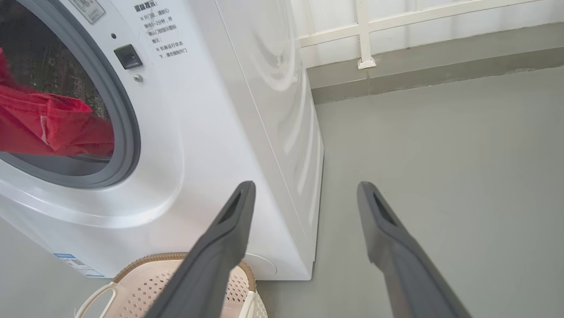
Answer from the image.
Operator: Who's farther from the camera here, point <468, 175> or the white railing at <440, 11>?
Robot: the white railing at <440, 11>
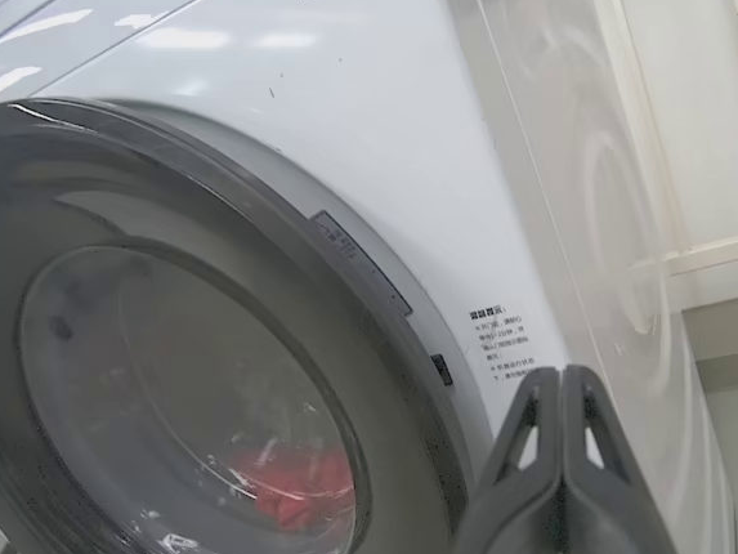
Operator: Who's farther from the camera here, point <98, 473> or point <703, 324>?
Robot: point <703, 324>
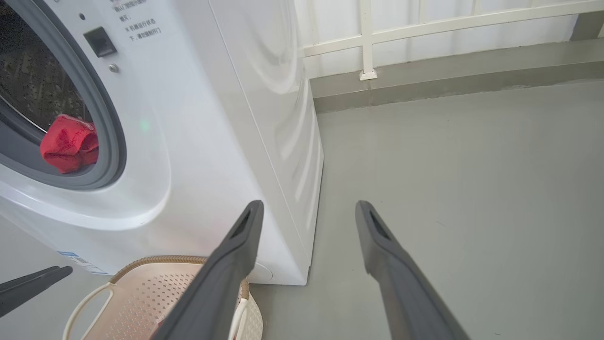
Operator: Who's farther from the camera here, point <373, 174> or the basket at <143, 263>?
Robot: point <373, 174>
